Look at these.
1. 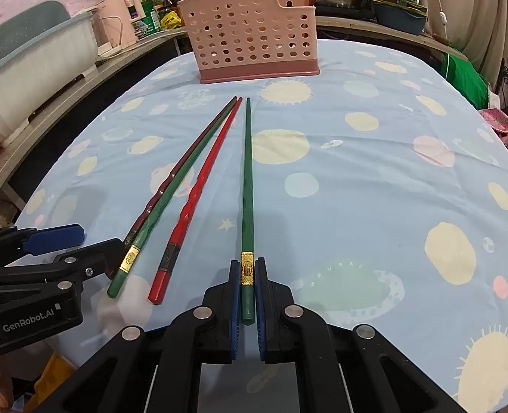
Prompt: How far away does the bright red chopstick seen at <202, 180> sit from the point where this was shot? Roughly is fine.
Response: ~0.18 m.

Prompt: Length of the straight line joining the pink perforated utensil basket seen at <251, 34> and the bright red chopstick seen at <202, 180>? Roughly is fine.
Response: ~0.23 m.

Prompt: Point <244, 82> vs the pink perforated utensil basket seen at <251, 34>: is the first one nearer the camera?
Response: Nope.

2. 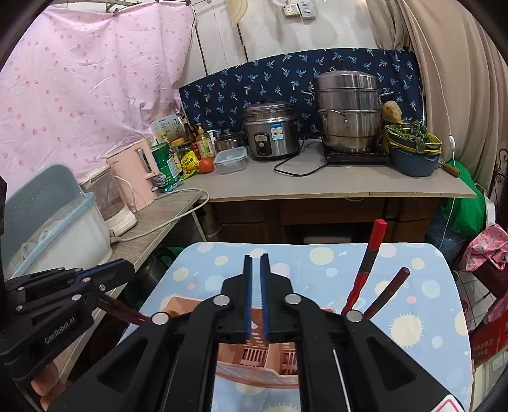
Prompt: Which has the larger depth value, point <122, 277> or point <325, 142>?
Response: Point <325, 142>.

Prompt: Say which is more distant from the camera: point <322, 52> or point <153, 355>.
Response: Point <322, 52>.

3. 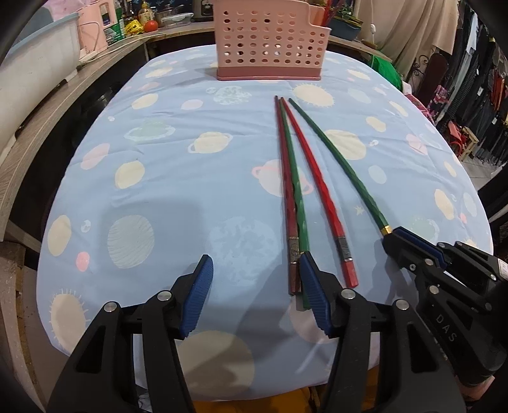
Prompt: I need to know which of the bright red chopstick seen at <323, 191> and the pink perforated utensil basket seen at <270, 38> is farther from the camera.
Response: The pink perforated utensil basket.

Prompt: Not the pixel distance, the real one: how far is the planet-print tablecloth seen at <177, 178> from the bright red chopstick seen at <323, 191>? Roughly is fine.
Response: ~0.13 m.

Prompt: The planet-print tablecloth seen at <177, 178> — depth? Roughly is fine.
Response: ~0.16 m.

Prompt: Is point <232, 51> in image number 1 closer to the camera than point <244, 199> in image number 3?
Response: Nope.

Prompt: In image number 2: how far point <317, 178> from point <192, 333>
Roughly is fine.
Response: ~0.66 m.

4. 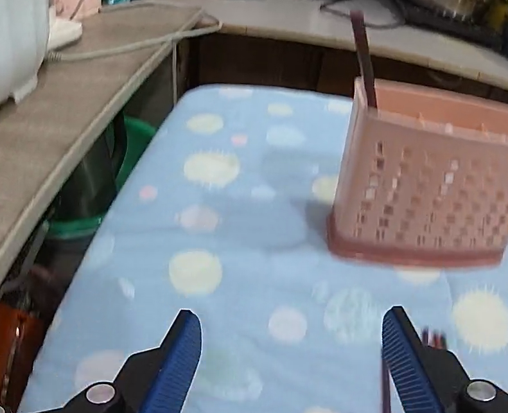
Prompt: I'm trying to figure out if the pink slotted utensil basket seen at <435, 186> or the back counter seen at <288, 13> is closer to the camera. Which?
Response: The pink slotted utensil basket.

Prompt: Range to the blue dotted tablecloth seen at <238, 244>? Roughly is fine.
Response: ~0.35 m.

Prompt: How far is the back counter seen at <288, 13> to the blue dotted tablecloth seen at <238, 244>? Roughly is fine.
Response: ~0.63 m.

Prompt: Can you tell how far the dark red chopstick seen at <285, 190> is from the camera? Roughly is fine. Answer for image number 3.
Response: ~0.16 m.

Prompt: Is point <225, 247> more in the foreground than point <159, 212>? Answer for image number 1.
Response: Yep.

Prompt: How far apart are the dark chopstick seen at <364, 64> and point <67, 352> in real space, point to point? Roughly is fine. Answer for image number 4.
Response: ~0.29 m.

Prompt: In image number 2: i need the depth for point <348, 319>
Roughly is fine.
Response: ~0.06 m.

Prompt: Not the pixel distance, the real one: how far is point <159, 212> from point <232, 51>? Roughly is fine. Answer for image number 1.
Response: ~0.25 m.

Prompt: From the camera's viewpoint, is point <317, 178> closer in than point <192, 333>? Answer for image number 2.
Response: Nope.

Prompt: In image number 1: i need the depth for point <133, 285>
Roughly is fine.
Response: ~0.13 m.

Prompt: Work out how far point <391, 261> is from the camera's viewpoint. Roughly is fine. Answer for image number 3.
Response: ~0.13 m.

